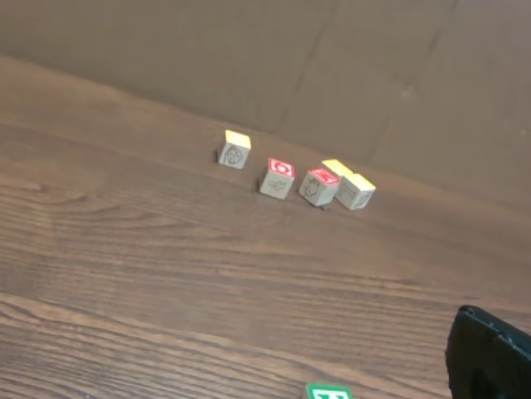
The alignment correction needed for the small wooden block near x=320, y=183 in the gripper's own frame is 12.5 centimeters right and 15.6 centimeters down.
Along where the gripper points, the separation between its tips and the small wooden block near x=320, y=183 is 36.9 centimeters.
